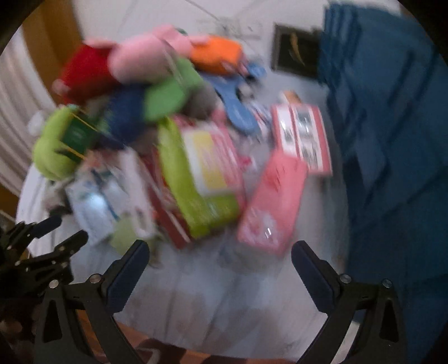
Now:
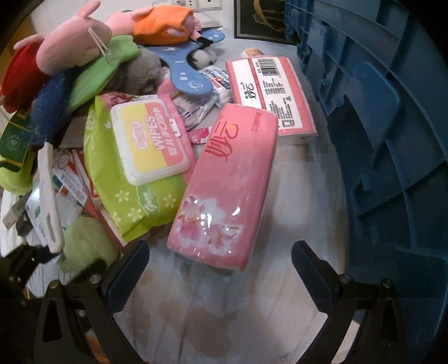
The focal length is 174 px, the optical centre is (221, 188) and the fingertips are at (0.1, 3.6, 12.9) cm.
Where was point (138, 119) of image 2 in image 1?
[206, 146]
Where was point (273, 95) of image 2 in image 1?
[306, 142]
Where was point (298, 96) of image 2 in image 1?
[323, 144]
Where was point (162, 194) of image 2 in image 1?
[221, 206]
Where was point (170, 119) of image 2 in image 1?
[229, 151]
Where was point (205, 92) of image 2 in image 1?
[252, 129]
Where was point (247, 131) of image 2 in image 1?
[289, 172]
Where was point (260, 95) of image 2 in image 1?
[296, 141]
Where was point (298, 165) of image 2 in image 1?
[316, 195]
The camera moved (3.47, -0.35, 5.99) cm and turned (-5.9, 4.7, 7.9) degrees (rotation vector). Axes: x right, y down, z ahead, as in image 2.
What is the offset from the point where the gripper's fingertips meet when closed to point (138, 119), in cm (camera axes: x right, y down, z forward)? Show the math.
Same point in image 1: (206, 146)
Lens distortion: too large to triangulate
Depth: about 13.9 cm
Right of the camera: about -7.8 cm
Down from the camera: about -6.5 cm
Offset = (right, down, depth) - fingertips = (-7.8, -6.5, 13.9) - (0.1, 3.6, 12.9) = (-7.9, -10.1, 1.0) cm
Between the fingers? no
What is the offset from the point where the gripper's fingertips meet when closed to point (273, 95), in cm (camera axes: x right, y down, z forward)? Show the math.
Same point in image 1: (306, 142)
Lens distortion: too large to triangulate
Depth: about 16.5 cm
Right of the camera: about 5.8 cm
Down from the camera: about -10.3 cm
Offset = (right, down, depth) - fingertips = (5.8, -10.3, 16.5) - (0.1, 3.6, 12.9) = (5.7, -13.9, 3.6) cm
Between the fingers? no
